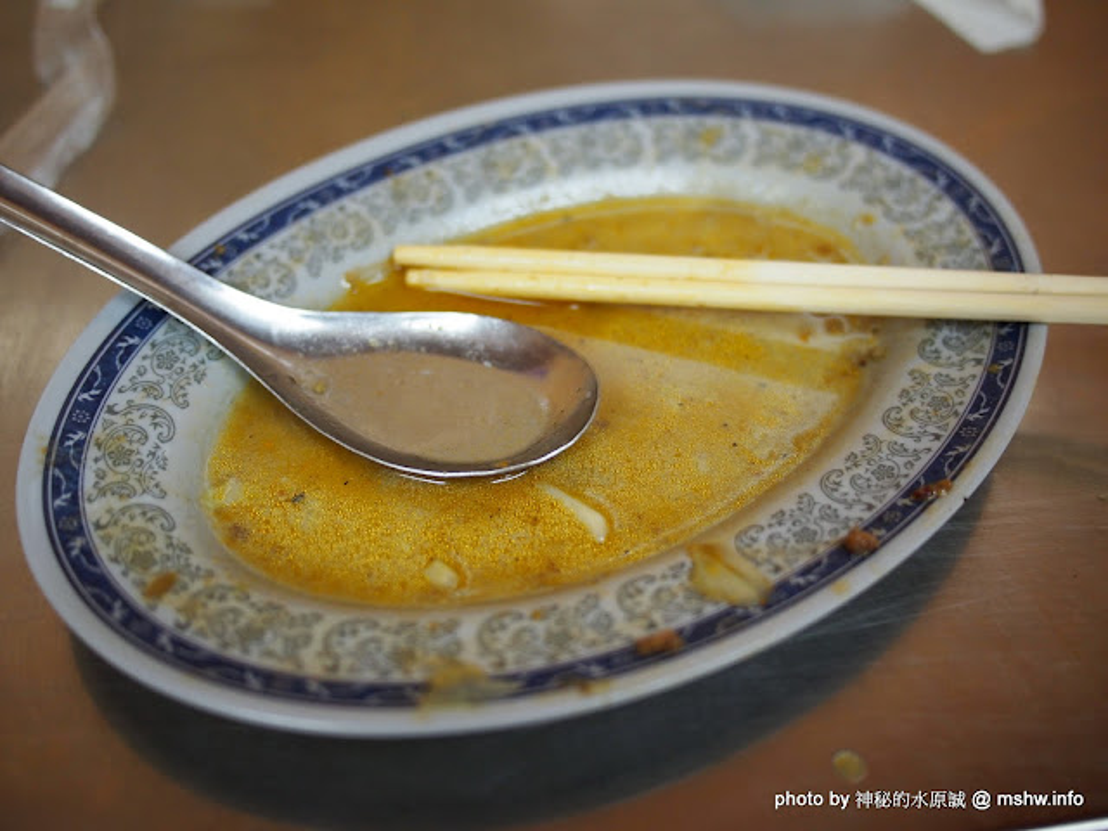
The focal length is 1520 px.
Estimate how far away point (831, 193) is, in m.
0.433
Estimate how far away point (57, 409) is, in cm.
35.5
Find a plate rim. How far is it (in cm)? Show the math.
Location: (551, 703)
Endpoints: (38, 579), (1036, 267)
Span in pixels = sqrt((1036 - 38)^2 + (579 - 267)^2) = 1046 px
Physical span: about 21.6 cm
Depth = focal length * physical span / span in pixels = 1520 * 21.6 / 1046 = 31.4 cm
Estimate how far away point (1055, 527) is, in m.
0.367
